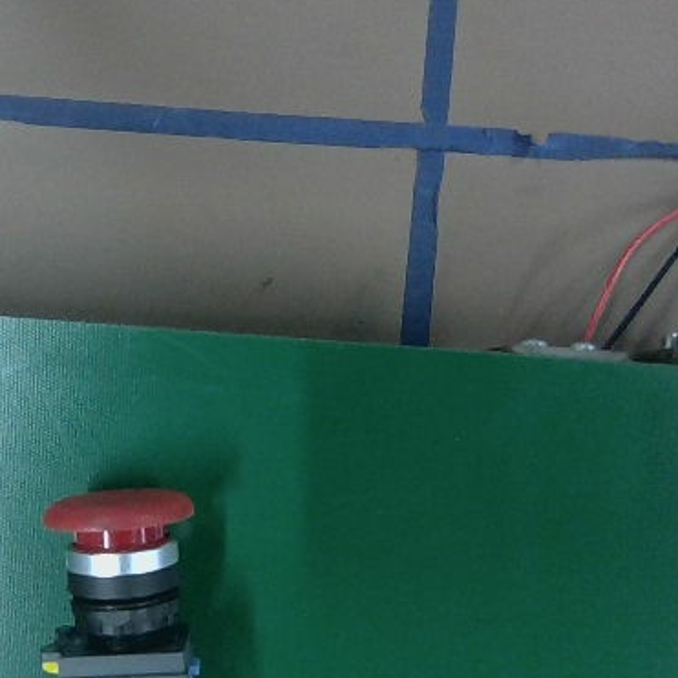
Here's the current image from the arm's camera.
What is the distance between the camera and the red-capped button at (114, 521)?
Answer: 21.4 centimeters.
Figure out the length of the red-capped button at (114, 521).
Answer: 3.6 centimeters.
